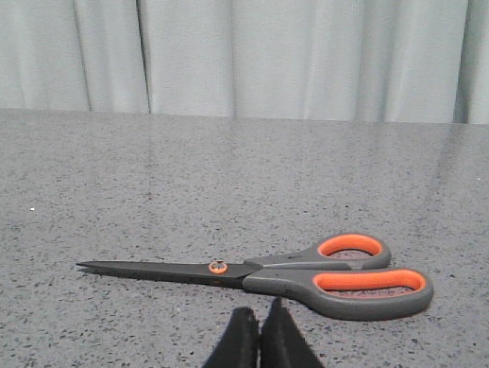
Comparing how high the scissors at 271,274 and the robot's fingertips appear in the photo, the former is higher.
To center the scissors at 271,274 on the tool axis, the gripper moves 0.7 centimeters to the right and 5.3 centimeters down.
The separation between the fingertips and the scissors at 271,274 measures 14.2 centimeters.
